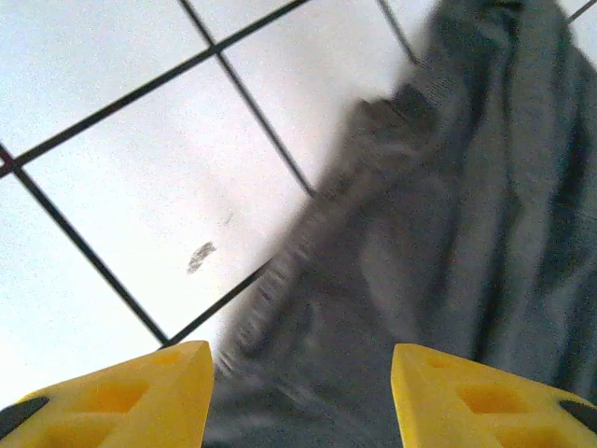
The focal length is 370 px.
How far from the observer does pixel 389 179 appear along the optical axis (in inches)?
8.28

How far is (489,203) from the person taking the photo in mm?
239

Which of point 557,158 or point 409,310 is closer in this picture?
point 409,310

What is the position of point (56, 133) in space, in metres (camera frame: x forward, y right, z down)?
(0.152, -0.100, -0.038)

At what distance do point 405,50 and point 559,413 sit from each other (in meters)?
0.204

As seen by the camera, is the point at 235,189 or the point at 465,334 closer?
the point at 235,189

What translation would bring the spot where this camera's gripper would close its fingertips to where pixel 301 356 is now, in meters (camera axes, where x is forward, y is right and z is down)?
(0.091, 0.001, 0.031)

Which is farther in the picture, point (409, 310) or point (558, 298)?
point (558, 298)

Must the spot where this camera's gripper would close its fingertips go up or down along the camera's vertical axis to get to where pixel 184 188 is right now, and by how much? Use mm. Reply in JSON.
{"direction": "up", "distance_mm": 52}

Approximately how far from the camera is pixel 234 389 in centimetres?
17.5

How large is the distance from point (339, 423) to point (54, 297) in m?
0.149

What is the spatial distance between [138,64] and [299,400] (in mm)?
175

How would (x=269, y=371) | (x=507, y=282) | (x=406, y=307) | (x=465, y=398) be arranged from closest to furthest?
(x=465, y=398) < (x=269, y=371) < (x=406, y=307) < (x=507, y=282)

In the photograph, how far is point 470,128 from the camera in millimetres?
232

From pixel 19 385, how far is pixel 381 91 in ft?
0.732

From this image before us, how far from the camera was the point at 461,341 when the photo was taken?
0.228 m

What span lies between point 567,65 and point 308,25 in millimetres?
197

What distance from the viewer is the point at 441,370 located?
7.5 centimetres

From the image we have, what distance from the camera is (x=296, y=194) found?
191 millimetres

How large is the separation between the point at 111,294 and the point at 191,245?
40 millimetres

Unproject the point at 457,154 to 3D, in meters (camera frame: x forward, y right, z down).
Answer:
(0.228, 0.100, -0.045)

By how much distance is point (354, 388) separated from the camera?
7.63 inches

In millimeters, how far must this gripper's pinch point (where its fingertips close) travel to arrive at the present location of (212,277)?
93

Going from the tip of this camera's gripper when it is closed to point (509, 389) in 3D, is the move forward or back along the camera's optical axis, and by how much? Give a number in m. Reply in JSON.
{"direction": "back", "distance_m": 0.025}

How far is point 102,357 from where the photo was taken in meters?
0.160

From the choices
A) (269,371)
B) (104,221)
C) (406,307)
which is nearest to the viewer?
(104,221)

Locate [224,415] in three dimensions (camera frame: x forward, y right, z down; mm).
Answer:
(175, -35, 90)
